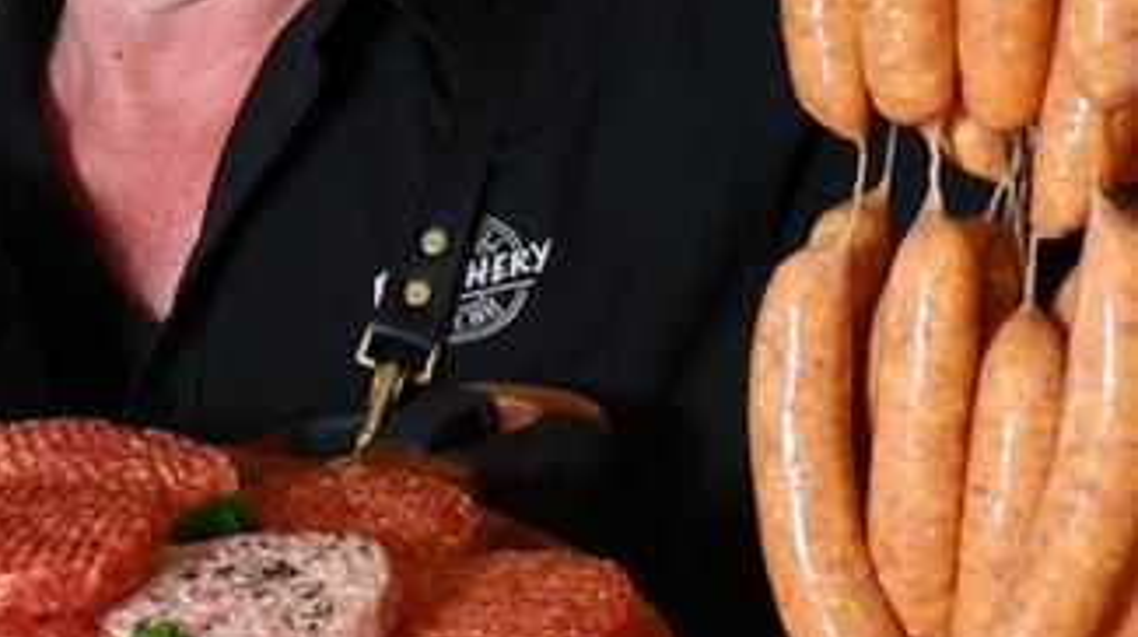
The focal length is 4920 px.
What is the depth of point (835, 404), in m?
1.430
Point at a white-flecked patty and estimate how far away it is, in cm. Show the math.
Pixel: (267, 607)
Opposite edges: (103, 617), (390, 603)
Size in the image = √((390 - 103)² + (617 - 603)²) = 287 px
Real size ≈ 8.8 cm
Distance from the camera = focal length × real size / size in the image = 4920 × 8.8 / 287 = 150.9 cm
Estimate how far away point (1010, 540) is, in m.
1.399
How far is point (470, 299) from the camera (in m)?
1.906
